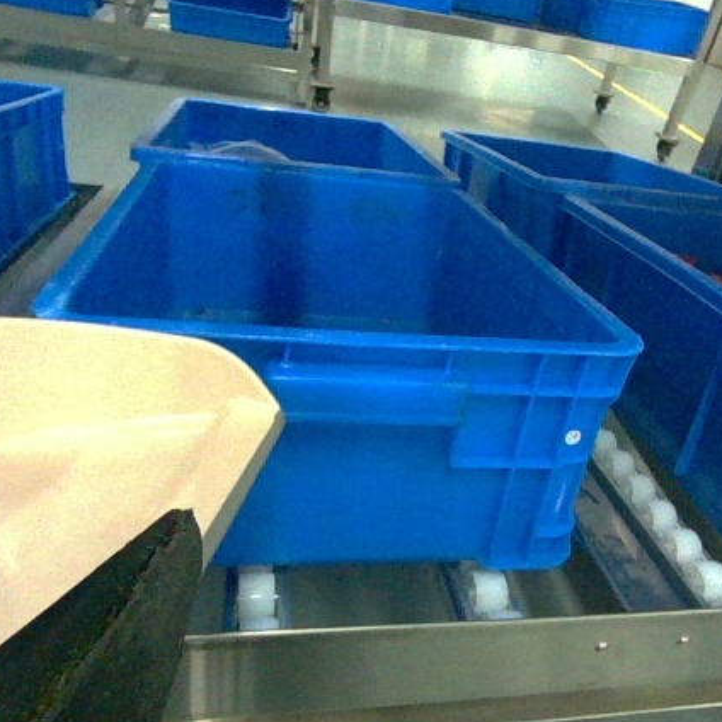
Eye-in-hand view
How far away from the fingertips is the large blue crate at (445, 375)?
253 millimeters

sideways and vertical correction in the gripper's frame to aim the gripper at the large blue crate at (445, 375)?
right by 9 millimeters / down by 96 millimeters

